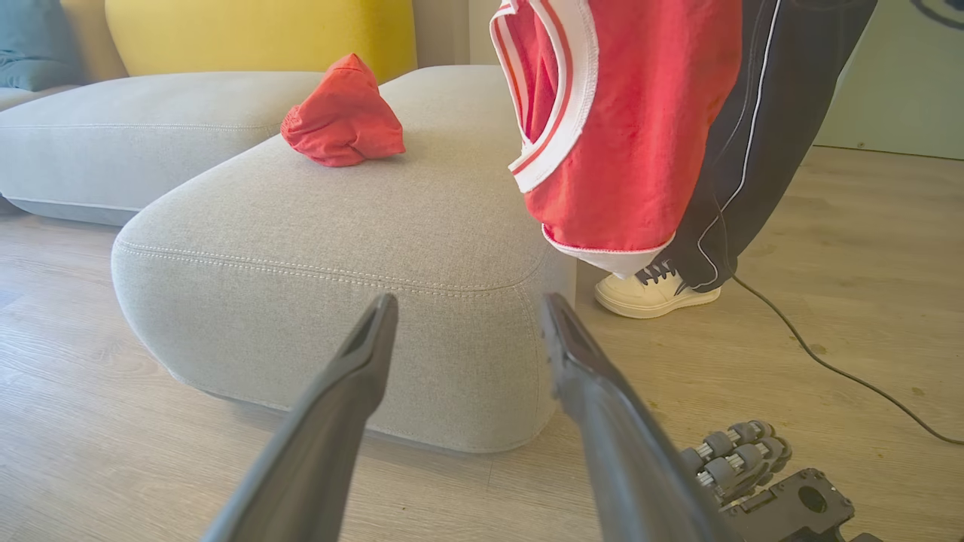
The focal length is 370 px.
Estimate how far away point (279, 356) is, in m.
0.413
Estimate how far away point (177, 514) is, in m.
0.487
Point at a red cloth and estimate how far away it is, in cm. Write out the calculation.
Location: (343, 126)
Edges: (293, 148), (383, 99)
Size in the image = √((383 - 293)² + (148 - 99)²) = 102 px
True size ≈ 13.3 cm
Distance from the camera = focal length · true size / size in the image = 370 · 13.3 / 102 = 48.2 cm
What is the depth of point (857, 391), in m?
0.640
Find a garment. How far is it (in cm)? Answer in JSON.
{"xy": [620, 66], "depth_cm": 20.1}
